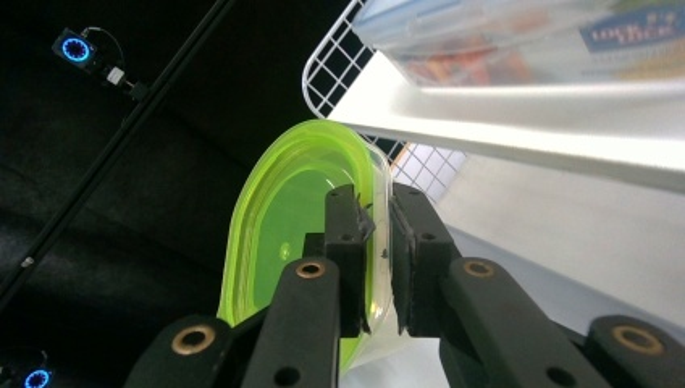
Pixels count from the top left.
### What's the depth of the spot at [477, 62] in this frame?
(A) 39.3 centimeters
(B) 17.9 centimeters
B

### how far is the spot at [205, 230] from the spot at [26, 222] in real life
(A) 47.2 centimeters
(B) 85.4 centimeters
(C) 26.1 centimeters
A

### How far off is the spot at [26, 222] from whoever took this picture?
(A) 183.0 centimeters
(B) 50.3 centimeters
(C) 96.0 centimeters
C

### Tell me how far into the scene the spot at [550, 96] sits, measured from the camera.
(A) 16.6 centimeters
(B) 26.5 centimeters
(C) 67.6 centimeters
(D) 42.3 centimeters
A

### Tell me the distance from the viewpoint to the spot at [205, 230].
(A) 120.3 centimeters
(B) 31.6 centimeters
(C) 61.6 centimeters
(D) 234.9 centimeters
A

### Let me check the distance from the spot at [550, 96] to the spot at [477, 62].
(A) 9.5 centimeters
(B) 3.9 centimeters
(C) 6.1 centimeters
B

### Please compare the spot at [406, 126] and the spot at [96, 147] and say which is nearer to the camera.
(A) the spot at [96, 147]
(B) the spot at [406, 126]
B

